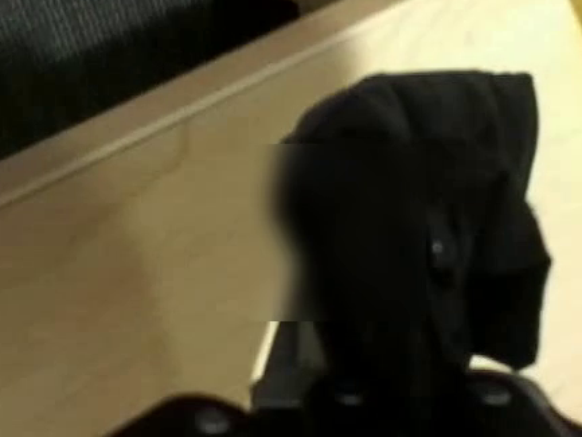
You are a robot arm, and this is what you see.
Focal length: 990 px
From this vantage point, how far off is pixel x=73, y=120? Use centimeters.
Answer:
About 111.9 centimetres.
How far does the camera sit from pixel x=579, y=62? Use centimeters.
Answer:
About 37.4 centimetres.
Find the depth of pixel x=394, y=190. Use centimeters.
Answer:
About 14.5 centimetres.
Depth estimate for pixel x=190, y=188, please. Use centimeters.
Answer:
About 31.0 centimetres.
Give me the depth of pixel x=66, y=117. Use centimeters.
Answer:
About 111.4 centimetres.
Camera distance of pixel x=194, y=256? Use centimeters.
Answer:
About 32.1 centimetres.
